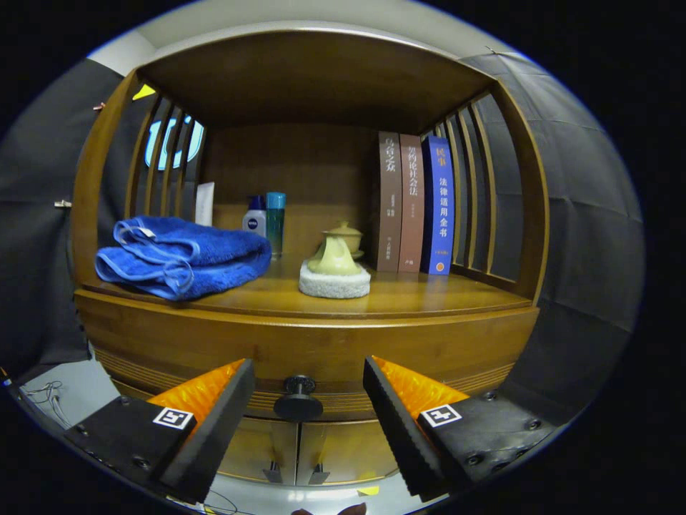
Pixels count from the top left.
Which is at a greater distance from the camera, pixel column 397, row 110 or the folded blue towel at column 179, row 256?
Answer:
pixel column 397, row 110
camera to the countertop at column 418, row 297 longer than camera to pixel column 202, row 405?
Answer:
Yes
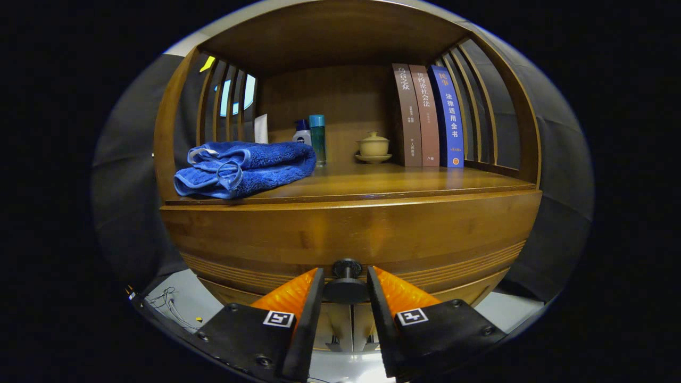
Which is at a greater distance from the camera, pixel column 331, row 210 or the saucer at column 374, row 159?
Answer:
saucer at column 374, row 159
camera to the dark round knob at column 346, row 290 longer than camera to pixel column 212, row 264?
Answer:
No
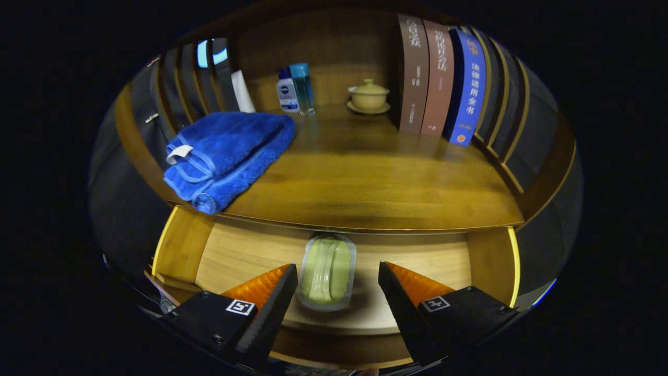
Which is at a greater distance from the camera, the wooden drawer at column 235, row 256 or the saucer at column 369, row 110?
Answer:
saucer
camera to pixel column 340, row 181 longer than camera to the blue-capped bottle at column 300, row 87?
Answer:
No
